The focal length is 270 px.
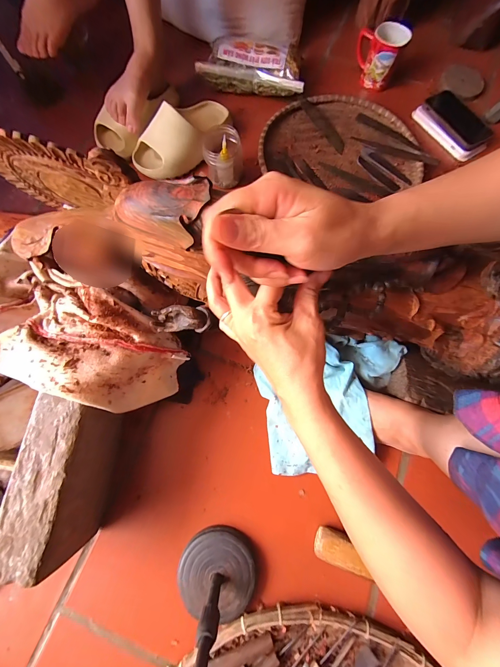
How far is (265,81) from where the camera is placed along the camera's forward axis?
60.9 cm

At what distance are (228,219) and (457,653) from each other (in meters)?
0.322

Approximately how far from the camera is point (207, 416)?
1.485ft

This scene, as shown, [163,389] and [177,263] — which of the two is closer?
[177,263]

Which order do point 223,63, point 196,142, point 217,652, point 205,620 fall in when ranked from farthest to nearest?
point 223,63
point 196,142
point 217,652
point 205,620

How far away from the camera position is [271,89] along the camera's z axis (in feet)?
2.021

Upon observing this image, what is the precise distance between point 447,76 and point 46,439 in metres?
1.082

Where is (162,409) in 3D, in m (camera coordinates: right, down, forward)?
(-0.147, 0.127, 0.457)

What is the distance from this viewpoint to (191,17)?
666mm

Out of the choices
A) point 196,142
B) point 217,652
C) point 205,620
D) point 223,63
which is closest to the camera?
point 205,620

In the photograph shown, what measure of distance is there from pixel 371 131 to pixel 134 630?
3.245 feet

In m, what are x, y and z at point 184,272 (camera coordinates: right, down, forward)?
(-0.076, -0.070, 0.312)

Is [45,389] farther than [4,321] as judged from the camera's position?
No

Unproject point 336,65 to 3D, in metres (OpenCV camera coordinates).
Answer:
(0.208, -0.642, 0.649)

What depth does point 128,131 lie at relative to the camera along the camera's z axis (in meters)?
0.546

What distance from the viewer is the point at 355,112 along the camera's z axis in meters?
0.624

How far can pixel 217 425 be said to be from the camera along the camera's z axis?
45.1 centimetres

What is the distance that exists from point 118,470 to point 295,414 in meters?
0.352

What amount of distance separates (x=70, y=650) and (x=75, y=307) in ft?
1.570

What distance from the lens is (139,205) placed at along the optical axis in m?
0.277

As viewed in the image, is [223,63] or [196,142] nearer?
[196,142]

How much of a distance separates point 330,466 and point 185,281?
243 mm

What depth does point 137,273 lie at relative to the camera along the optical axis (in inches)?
14.54
